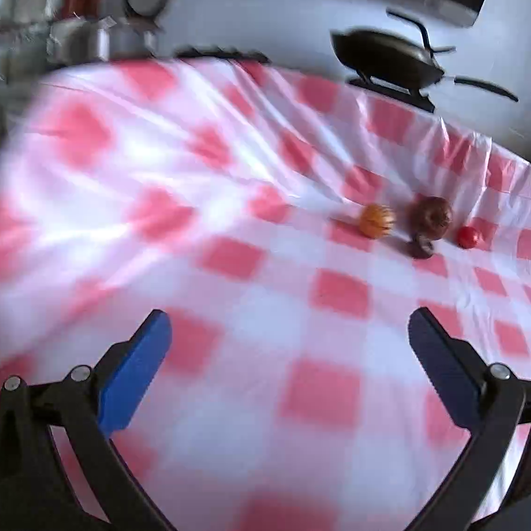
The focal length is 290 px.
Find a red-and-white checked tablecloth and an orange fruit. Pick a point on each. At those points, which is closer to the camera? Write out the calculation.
Red-and-white checked tablecloth: at (246, 279), depth ≈ 26.5 cm
Orange fruit: at (377, 221), depth ≈ 35.0 cm
Depths: 26.5 < 35.0
Closer to the camera: red-and-white checked tablecloth
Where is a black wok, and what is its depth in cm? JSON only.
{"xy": [388, 57], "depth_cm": 52.1}
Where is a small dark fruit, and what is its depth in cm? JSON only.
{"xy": [421, 247], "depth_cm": 34.0}
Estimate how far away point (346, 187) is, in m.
0.427
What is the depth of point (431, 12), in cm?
65.1
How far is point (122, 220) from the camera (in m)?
0.217
